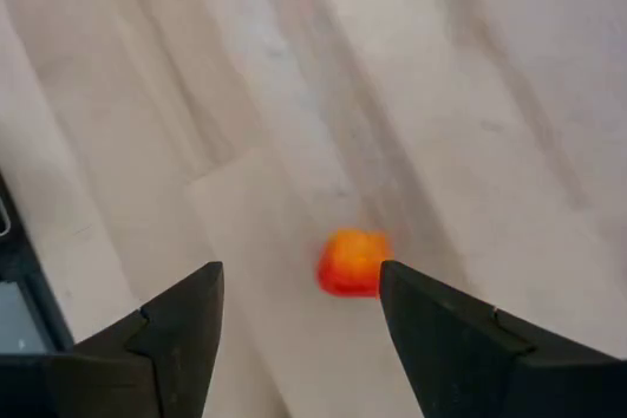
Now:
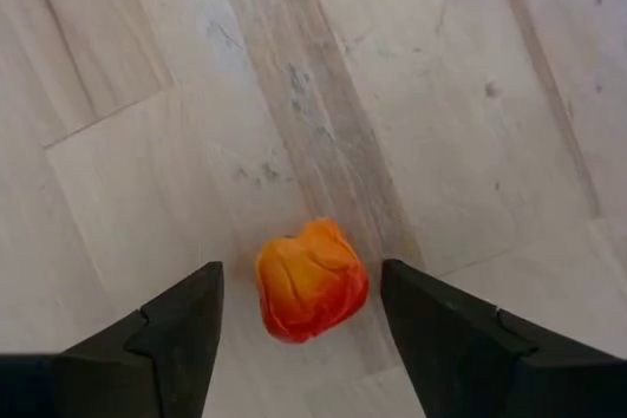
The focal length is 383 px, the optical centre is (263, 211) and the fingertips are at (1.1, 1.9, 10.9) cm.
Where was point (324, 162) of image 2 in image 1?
[377, 182]
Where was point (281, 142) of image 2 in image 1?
[346, 172]
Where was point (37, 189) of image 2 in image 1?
[179, 211]
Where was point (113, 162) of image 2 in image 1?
[230, 190]
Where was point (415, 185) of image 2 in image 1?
[442, 193]
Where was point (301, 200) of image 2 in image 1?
[362, 208]
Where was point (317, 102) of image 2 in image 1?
[370, 142]
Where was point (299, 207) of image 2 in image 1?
[361, 212]
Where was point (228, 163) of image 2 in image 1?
[310, 188]
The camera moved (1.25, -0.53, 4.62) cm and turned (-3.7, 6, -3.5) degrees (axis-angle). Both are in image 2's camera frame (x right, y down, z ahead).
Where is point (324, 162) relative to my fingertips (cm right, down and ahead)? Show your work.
Same point in image 1: (377, 182)
Lens distortion: small, but the parallax is too slight for a reliable depth
Estimated depth ≈ 9.5 cm
Right of the camera = (x − centre x) × depth / focal length = (324 − 263) × 9.5 / 383 = 1.5 cm
Down from the camera = (y − centre y) × depth / focal length = (162 − 211) × 9.5 / 383 = -1.2 cm
From the fingertips = (right, down, depth) − fingertips = (1.5, -1.2, 9.5) − (1.1, 1.9, 10.9) = (0.4, -3.1, -1.4) cm
Would the fingertips close on that exact spot? no
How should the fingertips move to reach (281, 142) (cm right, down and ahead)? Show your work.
Same point in image 1: (346, 172)
Lens distortion: small
With the camera's turn undone = (346, 172) rotated by (3.7, -6, 3.5) degrees = (308, 152)
Parallax in x = 308 − 281 = 27 px
Pixels from centre = 308 − 263 = 45 px
Depth = (focal length × move right − pixels from centre × move ahead) / parallax = (383 × 1.25 − 45 × 4.62) / 27 = (478.75 − 207.9) / 27 = 270.85 / 27 = 10.0 cm
Right of the camera = (x − centre x) × depth / focal length = (281 − 263) × 10.0 / 383 = 0.5 cm
Down from the camera = (y − centre y) × depth / focal length = (142 − 211) × 10.0 / 383 = -1.8 cm
From the fingertips = (right, down, depth) − fingertips = (0.5, -1.8, 10.0) − (1.1, 1.9, 10.9) = (-0.6, -3.7, -0.9) cm
Would the fingertips close on that exact spot? no
